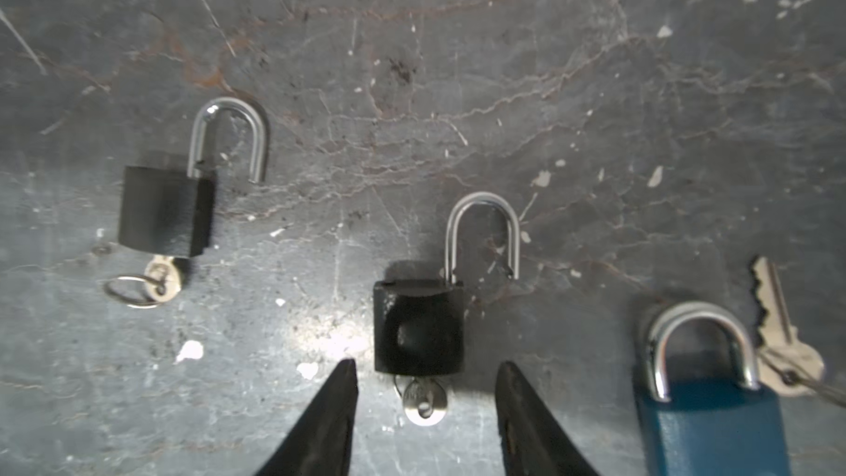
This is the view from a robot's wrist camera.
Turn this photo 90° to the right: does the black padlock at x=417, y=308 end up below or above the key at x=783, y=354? above
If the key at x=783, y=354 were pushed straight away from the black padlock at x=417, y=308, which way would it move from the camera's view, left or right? right
